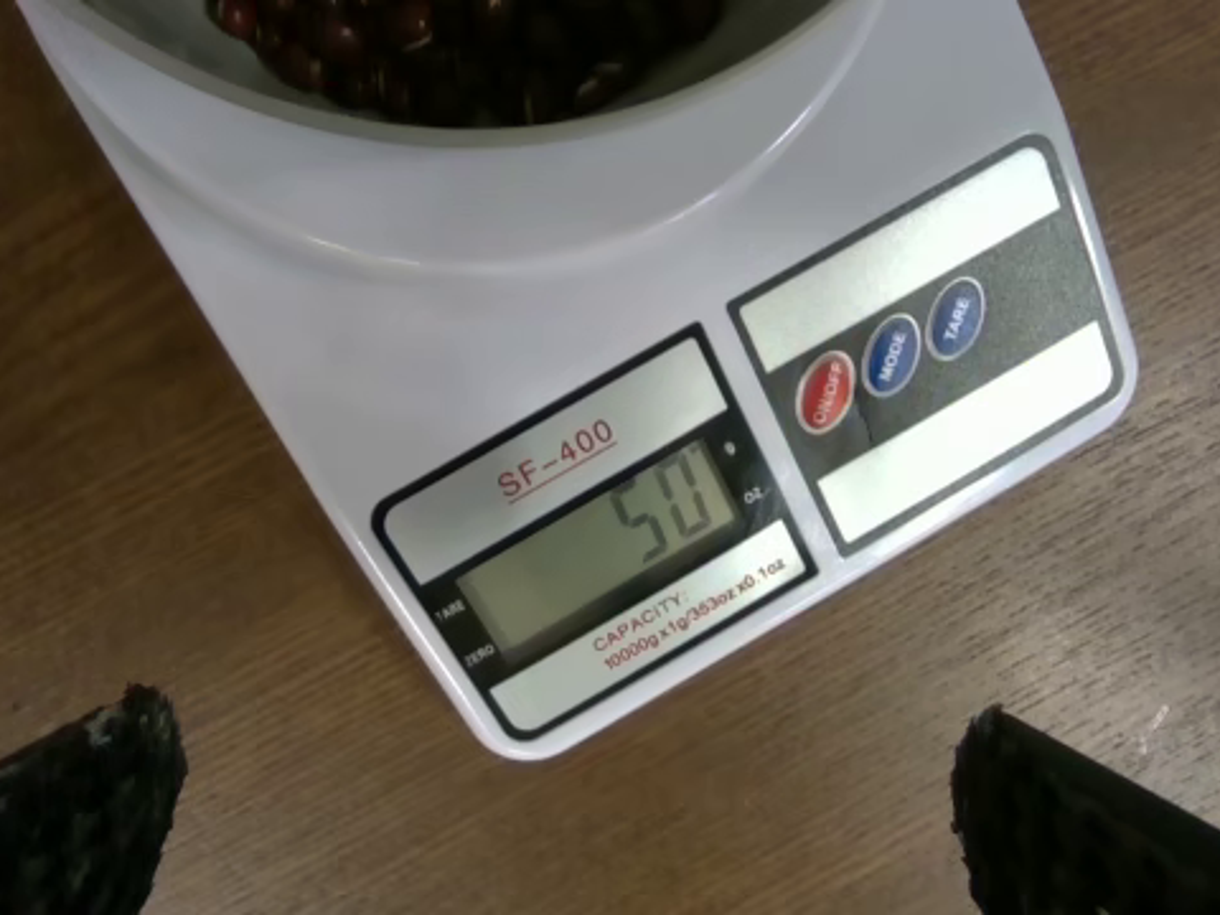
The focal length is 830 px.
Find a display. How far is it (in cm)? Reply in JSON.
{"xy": [664, 512], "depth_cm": 15.4}
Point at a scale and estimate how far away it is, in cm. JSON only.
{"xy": [664, 344], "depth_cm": 14.7}
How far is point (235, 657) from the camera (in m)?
0.17
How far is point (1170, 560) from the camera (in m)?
0.19
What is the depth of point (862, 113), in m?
0.14
